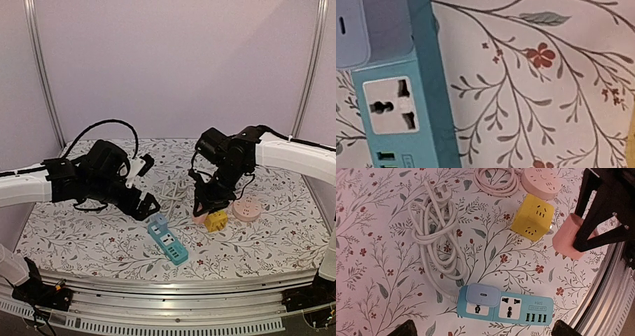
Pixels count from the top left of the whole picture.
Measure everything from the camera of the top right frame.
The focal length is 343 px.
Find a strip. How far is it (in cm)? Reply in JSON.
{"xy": [413, 139], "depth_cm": 20.3}
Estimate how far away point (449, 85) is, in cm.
21.7
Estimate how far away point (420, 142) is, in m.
0.201
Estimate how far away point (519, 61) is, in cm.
19.6
